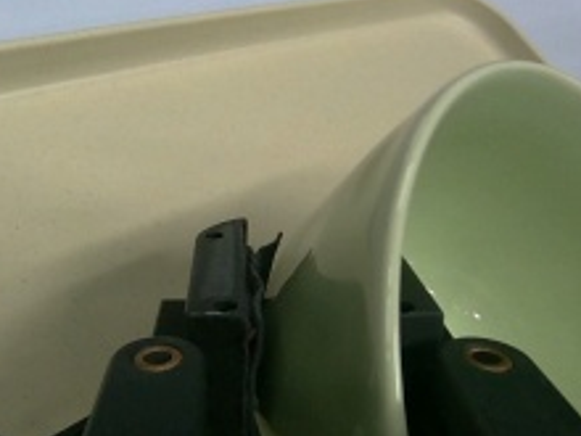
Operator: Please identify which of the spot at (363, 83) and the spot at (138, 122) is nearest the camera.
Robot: The spot at (138, 122)
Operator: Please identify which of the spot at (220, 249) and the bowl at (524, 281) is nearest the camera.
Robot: The spot at (220, 249)
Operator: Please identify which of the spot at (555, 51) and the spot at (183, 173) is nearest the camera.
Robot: The spot at (183, 173)
